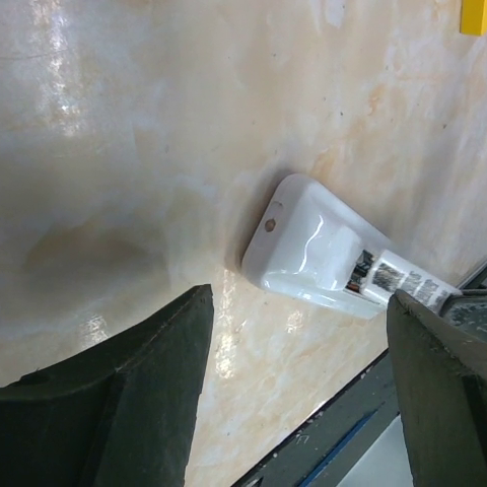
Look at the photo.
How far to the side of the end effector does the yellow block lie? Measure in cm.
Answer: right by 10.1cm
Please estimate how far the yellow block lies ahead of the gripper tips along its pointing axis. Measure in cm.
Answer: approximately 17.0cm
